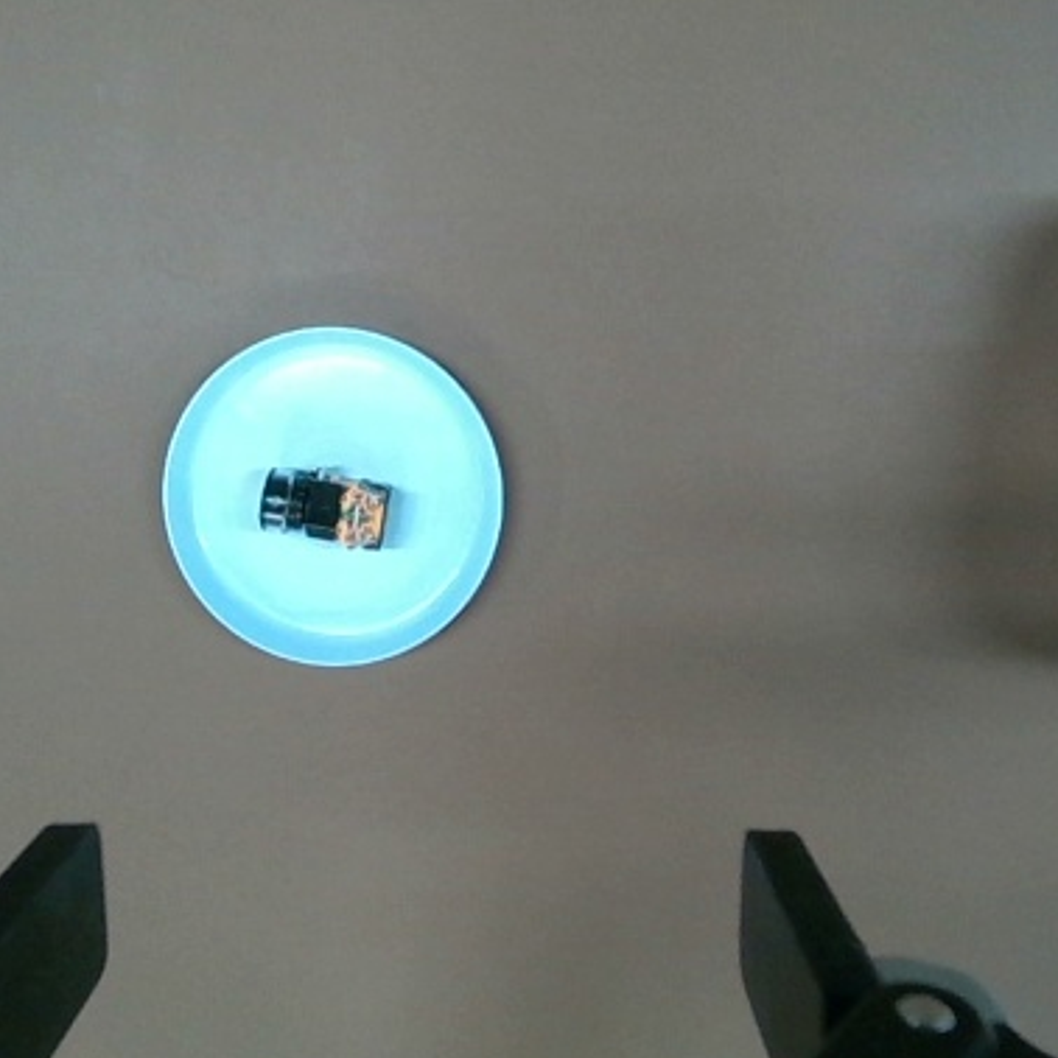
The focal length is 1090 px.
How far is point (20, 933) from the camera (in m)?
0.124
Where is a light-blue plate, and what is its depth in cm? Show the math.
Position in the image: (348, 398)
Endpoints: (163, 496), (502, 496)
Size in the image = 502 − 163 = 339 px
Real size ≈ 18.8 cm
Distance = focal length × real size ÷ size in the image = 1090 × 18.8 ÷ 339 = 60.4 cm
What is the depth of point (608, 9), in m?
0.577
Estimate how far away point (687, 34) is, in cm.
57.7
